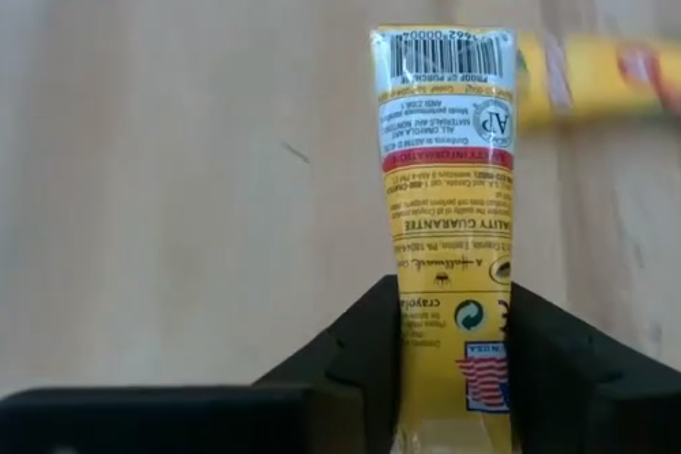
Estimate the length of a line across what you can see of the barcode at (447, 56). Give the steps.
Real size ≈ 2.1 cm
Opposite edges: (391, 56), (501, 56)
Apparent size = 501 - 391 = 110 px
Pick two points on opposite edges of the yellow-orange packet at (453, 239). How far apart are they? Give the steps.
Real size ≈ 2.3 cm
Opposite edges: (392, 239), (511, 239)
Apparent size = 511 - 392 = 119 px
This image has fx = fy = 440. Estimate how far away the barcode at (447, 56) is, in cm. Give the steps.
Distance from the camera = focal length × real size / apparent size = 440 × 2.1 / 110 = 8.4 cm
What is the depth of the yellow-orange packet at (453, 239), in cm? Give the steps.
Distance from the camera = focal length × real size / apparent size = 440 × 2.3 / 119 = 8.5 cm
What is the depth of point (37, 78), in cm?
20.0
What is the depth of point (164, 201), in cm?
18.2
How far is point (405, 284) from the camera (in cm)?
8.6
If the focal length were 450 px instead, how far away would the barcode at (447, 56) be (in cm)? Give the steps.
Distance from the camera = focal length × real size / apparent size = 450 × 2.1 / 110 = 8.6 cm
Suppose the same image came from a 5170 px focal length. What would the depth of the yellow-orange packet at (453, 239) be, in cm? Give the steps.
Distance from the camera = focal length × real size / apparent size = 5170 × 2.3 / 119 = 99.9 cm
